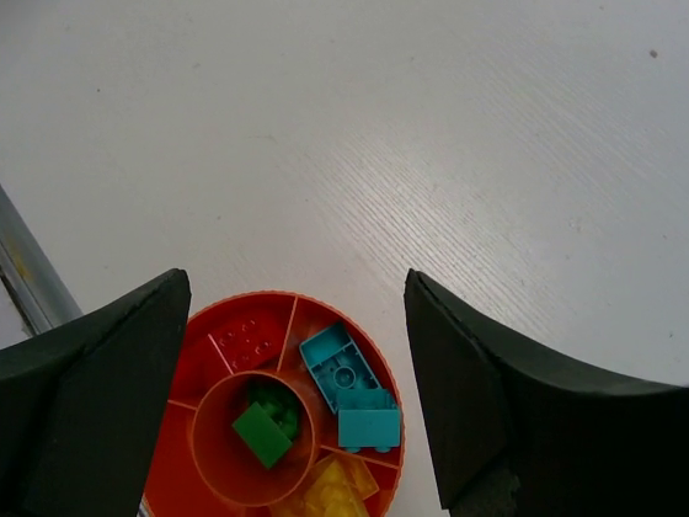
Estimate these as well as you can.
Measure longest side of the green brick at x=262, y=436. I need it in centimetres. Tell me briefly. Around 3.1 cm long.
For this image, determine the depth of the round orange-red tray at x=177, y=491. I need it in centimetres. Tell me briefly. Its depth is about 27.3 cm.
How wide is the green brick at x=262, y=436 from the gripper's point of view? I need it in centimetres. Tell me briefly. Just about 1.9 cm.
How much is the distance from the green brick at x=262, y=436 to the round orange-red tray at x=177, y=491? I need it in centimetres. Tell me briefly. It's about 6.3 cm.
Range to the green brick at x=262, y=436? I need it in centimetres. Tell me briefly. It's 26.3 cm away.
